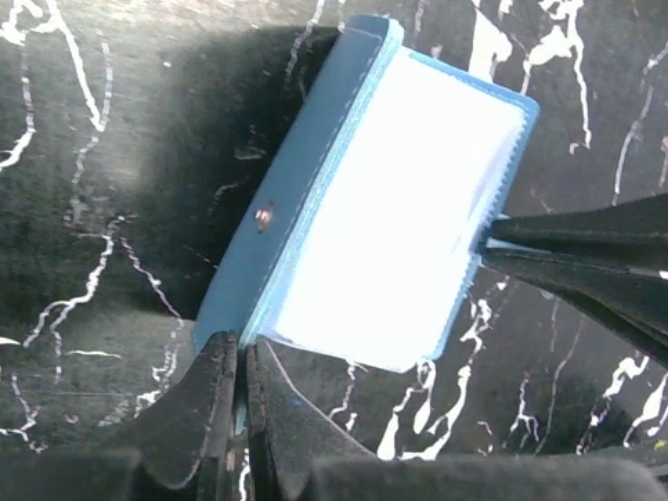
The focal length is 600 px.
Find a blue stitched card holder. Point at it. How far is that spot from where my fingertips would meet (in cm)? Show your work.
Where the fingertips would meet: pixel (239, 352), depth ≈ 14.9 cm
Blue stitched card holder: pixel (347, 267), depth ≈ 19.0 cm
Ahead = object depth − fingertip depth = 19.0 − 14.9 = 4.1 cm
Right of the fingertips ≈ 3.4 cm
Down from the fingertips ≈ -2.2 cm
Total distance = √(ahead² + right² + down²) = √(4.1² + 3.4² + (-2.2)²) = 5.8 cm
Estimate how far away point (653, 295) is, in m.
0.156
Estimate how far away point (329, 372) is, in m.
0.231
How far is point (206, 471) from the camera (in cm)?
7.2
